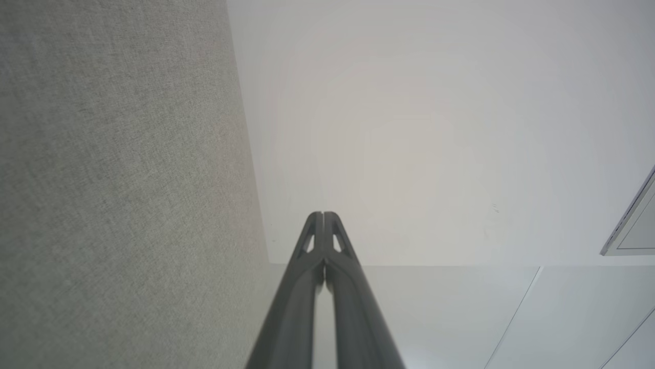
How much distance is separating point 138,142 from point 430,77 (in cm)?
46.9

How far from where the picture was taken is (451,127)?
19.67 inches

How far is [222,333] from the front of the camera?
286 millimetres

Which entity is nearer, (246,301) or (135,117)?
(135,117)

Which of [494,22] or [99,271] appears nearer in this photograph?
[99,271]

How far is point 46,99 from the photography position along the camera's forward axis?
112 mm

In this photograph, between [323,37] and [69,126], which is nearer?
[69,126]

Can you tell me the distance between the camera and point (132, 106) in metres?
0.162

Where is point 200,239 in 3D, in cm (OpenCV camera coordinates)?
(-11.9, 6.1, 23.7)

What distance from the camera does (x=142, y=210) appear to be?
169mm

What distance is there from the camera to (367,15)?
45.0cm

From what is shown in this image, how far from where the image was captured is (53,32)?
0.374ft

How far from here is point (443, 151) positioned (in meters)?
0.523

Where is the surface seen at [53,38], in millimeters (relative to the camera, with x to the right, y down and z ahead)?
(-132, -66, 114)

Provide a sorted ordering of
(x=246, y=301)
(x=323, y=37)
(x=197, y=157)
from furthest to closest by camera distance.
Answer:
(x=323, y=37) > (x=246, y=301) > (x=197, y=157)

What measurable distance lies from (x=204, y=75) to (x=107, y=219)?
0.554 feet

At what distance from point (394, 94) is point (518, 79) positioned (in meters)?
0.225

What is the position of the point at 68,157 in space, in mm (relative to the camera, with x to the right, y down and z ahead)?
(-131, -9, 123)

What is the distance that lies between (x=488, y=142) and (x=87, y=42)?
0.595 m

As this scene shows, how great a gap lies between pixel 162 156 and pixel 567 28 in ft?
2.082

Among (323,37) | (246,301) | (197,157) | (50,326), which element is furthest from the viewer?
(323,37)

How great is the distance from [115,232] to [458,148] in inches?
21.65

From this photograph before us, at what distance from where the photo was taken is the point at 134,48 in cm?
16.4
